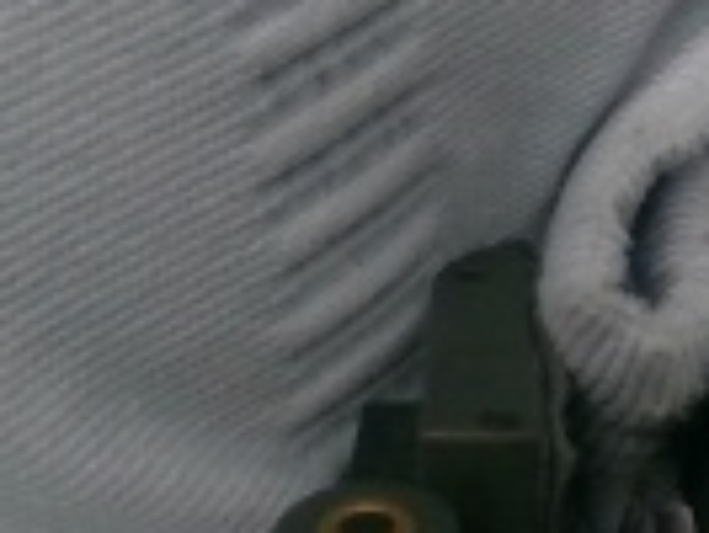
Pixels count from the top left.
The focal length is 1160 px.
The z-distance from the camera to the spot at pixel x=503, y=189 is 4.3 in.
In camera coordinates, the spot at pixel x=322, y=66 has a depth of 3.6 in.
Measured from the camera, the spot at pixel x=237, y=461 is 4.0 in away.
From the lens, the spot at pixel x=690, y=210 is about 4.2 in away.
The vector from the spot at pixel x=477, y=370 to the spot at pixel x=322, y=66 has a length of 1.1 in.
From the viewpoint of this photo, the spot at pixel x=55, y=295 is 3.6 in away.
In camera coordinates, the spot at pixel x=583, y=413 has a depth of 3.8 in.
The depth of the spot at pixel x=477, y=370 is 3.4 in.
